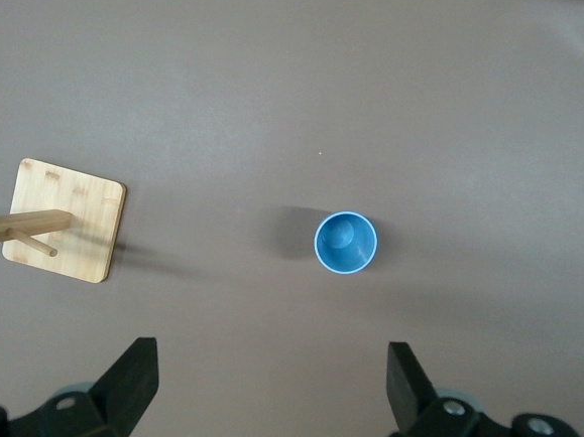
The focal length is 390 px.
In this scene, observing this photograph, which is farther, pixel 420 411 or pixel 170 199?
pixel 170 199

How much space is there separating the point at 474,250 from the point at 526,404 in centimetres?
26.3

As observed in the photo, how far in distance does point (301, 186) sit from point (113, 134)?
0.295 meters

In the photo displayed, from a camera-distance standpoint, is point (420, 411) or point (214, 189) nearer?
point (420, 411)

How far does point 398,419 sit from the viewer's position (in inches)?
5.35

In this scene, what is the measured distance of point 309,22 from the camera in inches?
22.47

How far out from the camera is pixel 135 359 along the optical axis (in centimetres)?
13.5

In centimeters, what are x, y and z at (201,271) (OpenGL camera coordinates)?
(-14.0, -8.2, -60.6)

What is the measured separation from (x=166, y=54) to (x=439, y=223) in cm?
48.1

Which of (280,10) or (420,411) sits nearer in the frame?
(420,411)

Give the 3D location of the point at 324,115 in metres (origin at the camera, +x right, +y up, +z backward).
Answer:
(0.048, 0.154, -0.582)

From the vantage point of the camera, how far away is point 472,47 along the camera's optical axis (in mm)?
568

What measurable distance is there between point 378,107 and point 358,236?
195 mm

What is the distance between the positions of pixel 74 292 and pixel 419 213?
54.9cm

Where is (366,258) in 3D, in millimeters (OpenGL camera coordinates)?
(96, -51, -502)

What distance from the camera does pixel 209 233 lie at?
60.1 centimetres

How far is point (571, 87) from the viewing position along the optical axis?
569mm

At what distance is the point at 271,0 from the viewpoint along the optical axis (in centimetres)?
56.9

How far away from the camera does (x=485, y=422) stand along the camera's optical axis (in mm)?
107

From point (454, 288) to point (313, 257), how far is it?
8.80 inches

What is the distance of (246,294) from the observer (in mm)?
608
